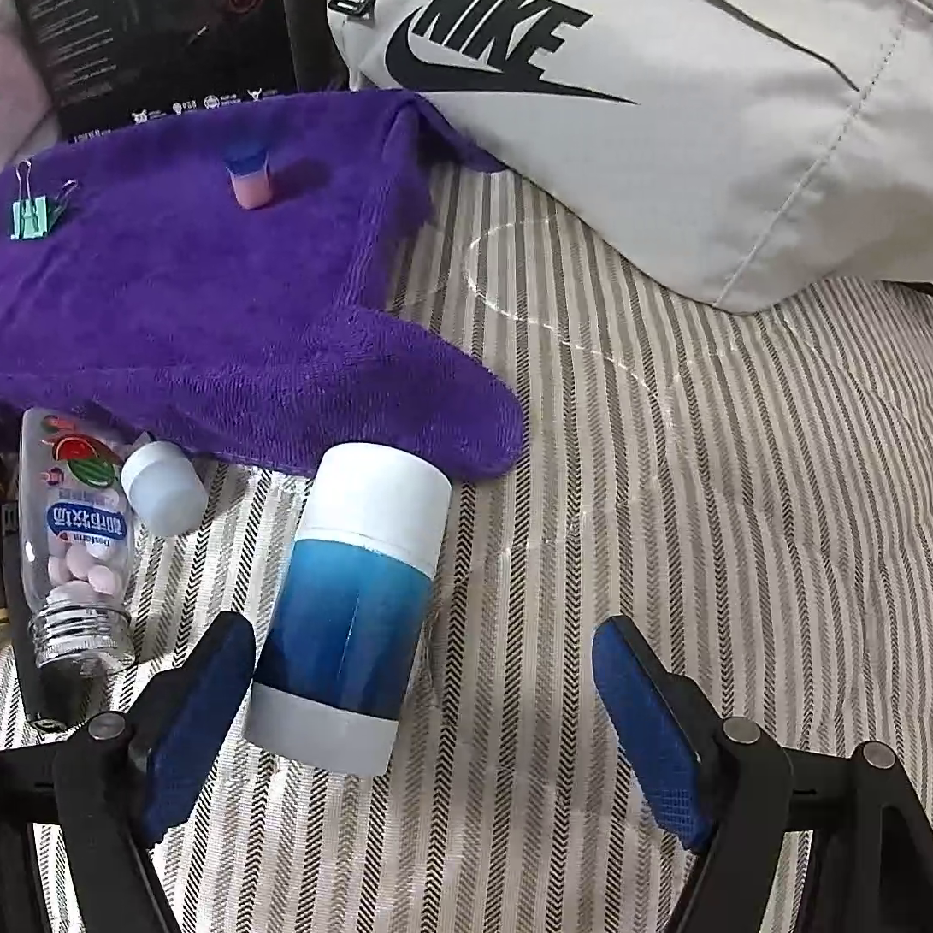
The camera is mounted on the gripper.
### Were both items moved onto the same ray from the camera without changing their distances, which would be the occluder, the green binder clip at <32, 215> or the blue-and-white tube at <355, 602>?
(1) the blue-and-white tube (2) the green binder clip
(1)

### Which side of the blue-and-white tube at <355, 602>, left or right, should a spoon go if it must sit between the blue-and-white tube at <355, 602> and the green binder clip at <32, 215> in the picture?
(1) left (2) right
(1)

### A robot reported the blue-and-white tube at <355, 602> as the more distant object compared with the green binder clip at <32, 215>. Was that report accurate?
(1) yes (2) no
(2)

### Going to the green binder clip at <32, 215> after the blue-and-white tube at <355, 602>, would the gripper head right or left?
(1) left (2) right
(1)

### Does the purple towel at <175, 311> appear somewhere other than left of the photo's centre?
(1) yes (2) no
(2)

